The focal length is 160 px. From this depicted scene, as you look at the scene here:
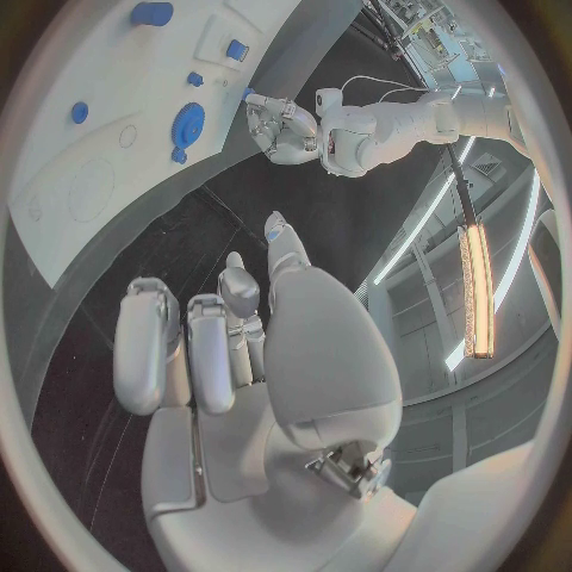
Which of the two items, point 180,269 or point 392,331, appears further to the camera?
point 392,331

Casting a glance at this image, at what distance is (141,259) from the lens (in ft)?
1.898

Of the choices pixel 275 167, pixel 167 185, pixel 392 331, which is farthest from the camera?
pixel 392 331

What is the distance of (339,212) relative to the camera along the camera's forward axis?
105.4cm

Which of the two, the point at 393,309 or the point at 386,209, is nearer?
the point at 386,209

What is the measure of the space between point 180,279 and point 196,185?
478 mm

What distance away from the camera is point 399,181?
3.013ft

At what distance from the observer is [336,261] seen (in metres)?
1.256

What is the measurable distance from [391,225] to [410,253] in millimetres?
1911

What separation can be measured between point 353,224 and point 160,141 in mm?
1199

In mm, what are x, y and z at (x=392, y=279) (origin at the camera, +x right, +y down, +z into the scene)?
(1998, -91, 2465)

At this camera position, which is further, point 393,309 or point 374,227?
point 393,309

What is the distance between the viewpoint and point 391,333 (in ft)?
7.459

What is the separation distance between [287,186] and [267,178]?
137 millimetres

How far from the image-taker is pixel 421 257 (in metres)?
2.025

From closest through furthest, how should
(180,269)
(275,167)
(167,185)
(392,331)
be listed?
(167,185)
(180,269)
(275,167)
(392,331)

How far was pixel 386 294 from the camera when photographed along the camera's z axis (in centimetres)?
253.1

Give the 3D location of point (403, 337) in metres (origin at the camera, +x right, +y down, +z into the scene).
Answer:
(2.206, 0.750, 2.343)

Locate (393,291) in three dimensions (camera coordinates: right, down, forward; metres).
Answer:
(2.105, 0.083, 2.562)

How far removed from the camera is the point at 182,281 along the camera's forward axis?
69.5 centimetres

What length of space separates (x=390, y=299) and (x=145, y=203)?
3.275 meters

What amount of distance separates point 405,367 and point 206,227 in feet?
10.210

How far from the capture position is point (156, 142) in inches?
5.73
